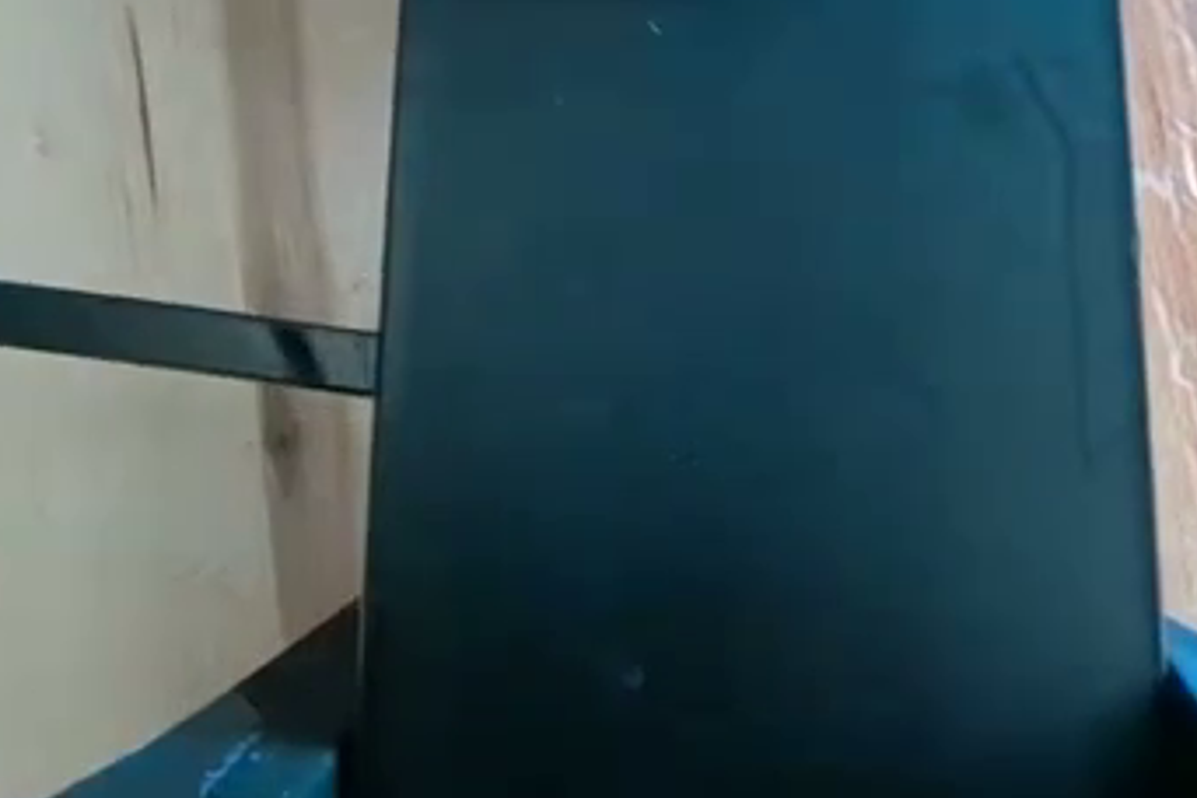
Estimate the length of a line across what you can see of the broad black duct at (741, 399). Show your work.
Actual span ≈ 4.8 cm
Opposite edges: (379, 399), (1142, 399)
Apparent span = 1142 - 379 = 763 px
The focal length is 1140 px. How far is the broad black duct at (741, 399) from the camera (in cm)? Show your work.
Distance from the camera = focal length × actual span / apparent span = 1140 × 4.8 / 763 = 7.2 cm
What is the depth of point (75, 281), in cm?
12.8
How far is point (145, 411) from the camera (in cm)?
12.7
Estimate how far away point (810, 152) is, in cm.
7.5
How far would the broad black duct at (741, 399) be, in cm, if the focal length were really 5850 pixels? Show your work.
Distance from the camera = focal length × actual span / apparent span = 5850 × 4.8 / 763 = 36.8 cm
